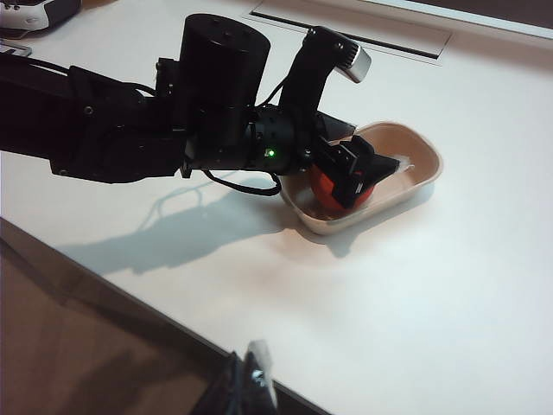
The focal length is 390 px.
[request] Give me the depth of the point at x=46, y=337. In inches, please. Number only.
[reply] 47.8
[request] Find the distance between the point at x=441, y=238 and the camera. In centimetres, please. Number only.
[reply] 44.4
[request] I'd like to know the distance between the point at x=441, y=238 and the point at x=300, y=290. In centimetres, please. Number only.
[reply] 17.1
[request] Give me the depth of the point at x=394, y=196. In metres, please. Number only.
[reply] 0.420
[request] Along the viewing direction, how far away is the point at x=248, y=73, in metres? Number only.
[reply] 0.275
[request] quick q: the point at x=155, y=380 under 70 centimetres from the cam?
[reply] no
